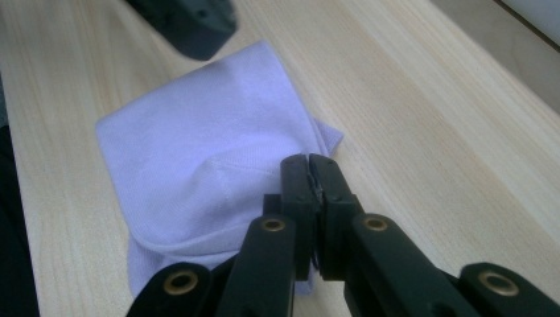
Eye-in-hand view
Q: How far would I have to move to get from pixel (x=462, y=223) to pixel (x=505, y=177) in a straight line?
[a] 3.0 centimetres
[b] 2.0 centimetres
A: a
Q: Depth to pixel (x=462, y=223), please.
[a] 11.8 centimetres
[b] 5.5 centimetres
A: a
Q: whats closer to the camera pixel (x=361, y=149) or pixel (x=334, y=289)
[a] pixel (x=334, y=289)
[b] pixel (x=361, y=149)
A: a
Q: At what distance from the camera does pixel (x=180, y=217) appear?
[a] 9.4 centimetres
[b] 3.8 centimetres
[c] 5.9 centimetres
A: a
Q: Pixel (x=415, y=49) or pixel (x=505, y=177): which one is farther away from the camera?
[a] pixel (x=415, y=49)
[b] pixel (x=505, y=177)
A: a
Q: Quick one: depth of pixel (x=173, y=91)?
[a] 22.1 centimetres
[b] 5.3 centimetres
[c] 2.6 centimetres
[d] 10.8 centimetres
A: d
